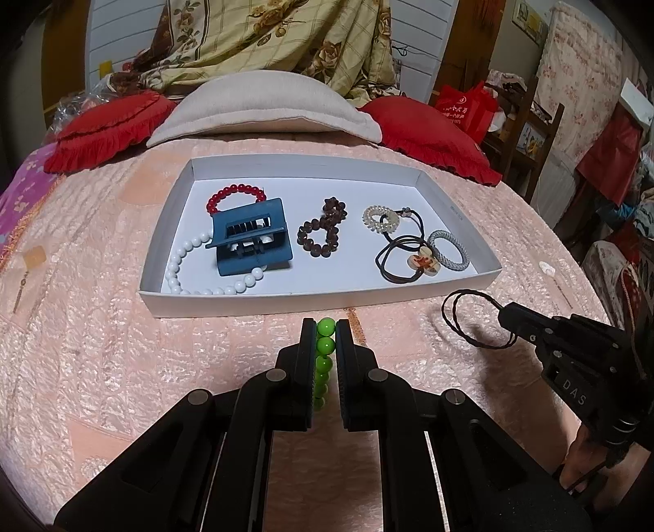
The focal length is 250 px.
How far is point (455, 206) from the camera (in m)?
0.296
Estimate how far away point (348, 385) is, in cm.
7.6
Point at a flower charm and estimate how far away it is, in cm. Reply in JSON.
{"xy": [425, 261], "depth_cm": 24.3}
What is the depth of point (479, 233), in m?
0.260
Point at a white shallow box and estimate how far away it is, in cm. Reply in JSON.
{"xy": [343, 279], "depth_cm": 21.7}
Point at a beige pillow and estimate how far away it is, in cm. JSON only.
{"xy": [257, 100], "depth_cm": 35.5}
